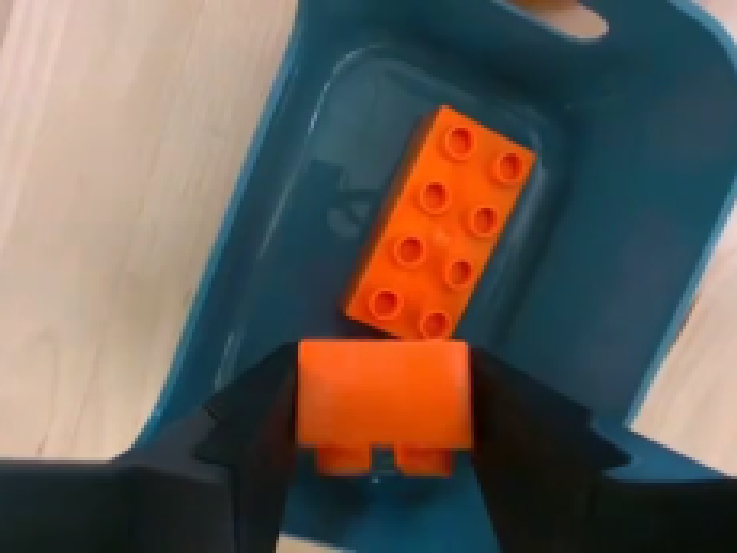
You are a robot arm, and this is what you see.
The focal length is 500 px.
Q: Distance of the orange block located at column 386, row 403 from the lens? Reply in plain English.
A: The depth is 91 millimeters.
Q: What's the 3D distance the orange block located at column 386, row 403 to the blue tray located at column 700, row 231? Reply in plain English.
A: Estimated: 85 millimeters.
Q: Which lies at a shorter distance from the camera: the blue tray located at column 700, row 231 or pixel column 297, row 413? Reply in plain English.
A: It's pixel column 297, row 413.
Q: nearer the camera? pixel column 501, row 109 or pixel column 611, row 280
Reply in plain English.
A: Looks like pixel column 611, row 280.
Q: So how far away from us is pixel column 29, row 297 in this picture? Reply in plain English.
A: 164 millimeters from the camera.
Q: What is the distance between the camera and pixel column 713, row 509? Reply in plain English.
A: Around 43 millimeters.
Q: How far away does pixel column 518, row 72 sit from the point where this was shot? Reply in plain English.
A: That's 162 millimeters.
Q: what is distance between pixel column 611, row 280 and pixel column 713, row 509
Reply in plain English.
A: Somewhere around 107 millimeters.
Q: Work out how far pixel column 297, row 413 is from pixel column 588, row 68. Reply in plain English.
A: 130 millimeters or so.
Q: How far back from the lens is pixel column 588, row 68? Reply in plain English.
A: Around 149 millimeters.
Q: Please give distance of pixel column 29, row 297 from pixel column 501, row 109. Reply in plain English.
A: ~176 millimeters
